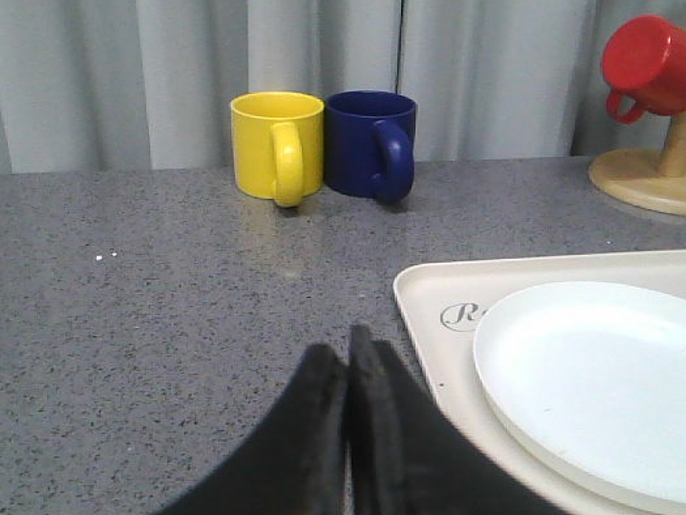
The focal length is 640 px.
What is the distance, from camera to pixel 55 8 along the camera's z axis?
1.939 ft

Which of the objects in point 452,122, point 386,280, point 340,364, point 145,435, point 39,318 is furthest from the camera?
point 452,122

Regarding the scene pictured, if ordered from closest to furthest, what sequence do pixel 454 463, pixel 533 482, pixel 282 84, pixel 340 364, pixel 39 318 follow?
pixel 454 463
pixel 340 364
pixel 533 482
pixel 39 318
pixel 282 84

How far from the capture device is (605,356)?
1.331 feet

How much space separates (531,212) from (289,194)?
224 millimetres

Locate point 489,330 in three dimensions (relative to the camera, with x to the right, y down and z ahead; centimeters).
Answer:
(9.3, 4.6, 40.7)

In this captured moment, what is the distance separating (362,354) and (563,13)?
2.026 ft

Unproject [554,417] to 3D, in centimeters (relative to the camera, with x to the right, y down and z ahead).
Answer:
(11.7, 8.8, 35.8)

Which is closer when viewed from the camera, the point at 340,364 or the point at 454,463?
the point at 454,463

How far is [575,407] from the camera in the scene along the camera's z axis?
366 millimetres

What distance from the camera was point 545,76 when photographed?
66.6 centimetres

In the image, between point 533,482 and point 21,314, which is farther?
point 21,314

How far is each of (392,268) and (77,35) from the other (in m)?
0.386

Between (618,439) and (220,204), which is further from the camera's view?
(220,204)

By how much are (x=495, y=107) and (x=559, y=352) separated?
35.5cm

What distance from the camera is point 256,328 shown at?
42.8 centimetres

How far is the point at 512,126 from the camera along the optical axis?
27.38 inches

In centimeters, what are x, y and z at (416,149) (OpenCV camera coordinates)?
(7.9, -11.7, 68.9)

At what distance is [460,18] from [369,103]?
12.2cm

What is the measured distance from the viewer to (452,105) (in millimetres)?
681

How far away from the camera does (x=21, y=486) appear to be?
0.315 m

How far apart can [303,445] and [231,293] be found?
39.0 cm

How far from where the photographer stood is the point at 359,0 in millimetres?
607
